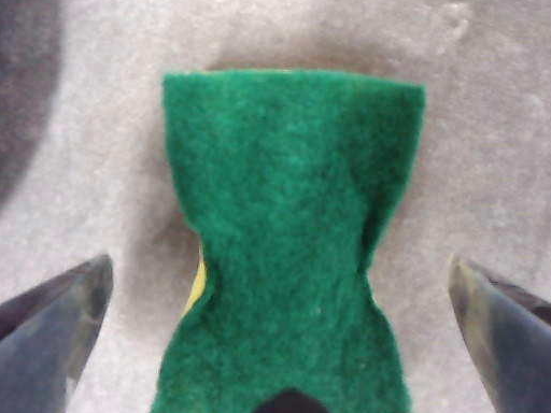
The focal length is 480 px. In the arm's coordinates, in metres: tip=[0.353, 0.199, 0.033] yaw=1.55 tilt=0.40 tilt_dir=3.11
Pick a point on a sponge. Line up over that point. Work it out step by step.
Sponge: pixel (290, 241)
Spot straight below the gripper: (282, 267)
Error right in the image: about 0.001 m
Error up in the image: about 0.009 m
Image right, in the arm's axes = (cos(yaw), sin(yaw)) = (cos(1.55), sin(1.55)) = (0.021, 1.000)
Image up, in the arm's axes = (-sin(yaw), cos(yaw)) = (-1.000, 0.021)
Move = error right * image right + error up * image up = 0.001 * (0.021, 1.000) + 0.009 * (-1.000, 0.021) = (-0.009, 0.001) m
Goal = tip + move = (0.353, 0.199) + (-0.009, 0.001) = (0.344, 0.200) m
Length of the move = sqrt((-0.009)^2 + 0.001^2) = 0.009 m
Lined up before moving (within 0.02 m)? 0.009 < 0.02, so yes
